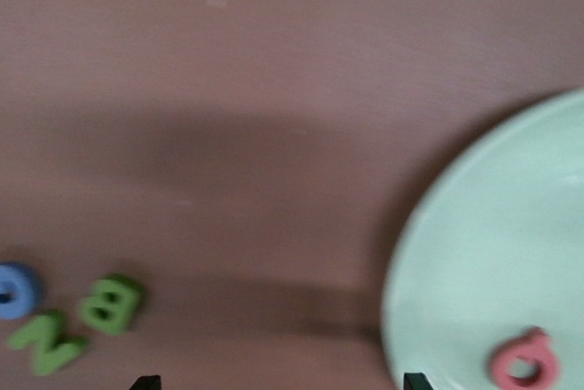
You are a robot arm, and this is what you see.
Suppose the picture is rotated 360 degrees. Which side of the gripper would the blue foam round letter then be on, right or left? Left
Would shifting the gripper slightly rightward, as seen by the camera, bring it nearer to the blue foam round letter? No
